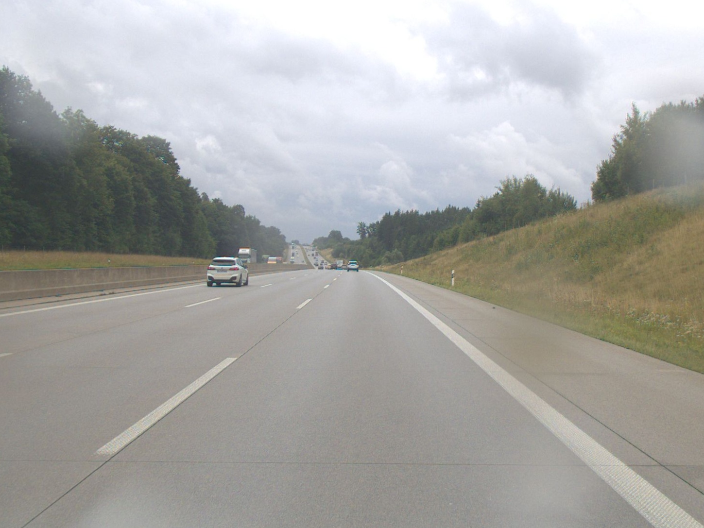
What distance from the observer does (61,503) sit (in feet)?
16.3

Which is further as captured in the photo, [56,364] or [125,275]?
[125,275]

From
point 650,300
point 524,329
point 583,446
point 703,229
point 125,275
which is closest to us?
point 583,446

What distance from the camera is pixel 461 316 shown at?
70.4 ft

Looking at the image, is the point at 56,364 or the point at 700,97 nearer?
the point at 56,364

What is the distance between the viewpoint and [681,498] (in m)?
5.04

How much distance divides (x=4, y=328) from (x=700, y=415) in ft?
45.5

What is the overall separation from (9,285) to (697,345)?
2067cm

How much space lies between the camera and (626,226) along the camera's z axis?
1730 inches

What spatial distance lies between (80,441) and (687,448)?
5.02 metres

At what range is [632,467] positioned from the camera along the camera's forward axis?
580 cm

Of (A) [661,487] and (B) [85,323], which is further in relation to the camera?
(B) [85,323]

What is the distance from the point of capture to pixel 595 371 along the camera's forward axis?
35.8ft

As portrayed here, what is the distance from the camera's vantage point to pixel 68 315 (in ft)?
67.6

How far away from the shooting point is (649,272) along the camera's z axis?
30.1 meters

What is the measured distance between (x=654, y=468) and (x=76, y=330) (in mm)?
13293

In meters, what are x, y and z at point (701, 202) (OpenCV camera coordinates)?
(18.76, -3.12, 41.28)

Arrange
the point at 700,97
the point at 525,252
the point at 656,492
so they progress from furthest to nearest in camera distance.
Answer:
the point at 700,97 > the point at 525,252 > the point at 656,492

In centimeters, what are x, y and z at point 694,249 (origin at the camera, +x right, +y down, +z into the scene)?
(1334, -54, 2999)

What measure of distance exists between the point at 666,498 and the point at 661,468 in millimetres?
819

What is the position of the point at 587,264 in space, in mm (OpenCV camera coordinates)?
(11450, 14, 37660)

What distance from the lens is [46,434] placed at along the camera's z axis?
6.88 metres

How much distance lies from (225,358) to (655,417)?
21.7ft
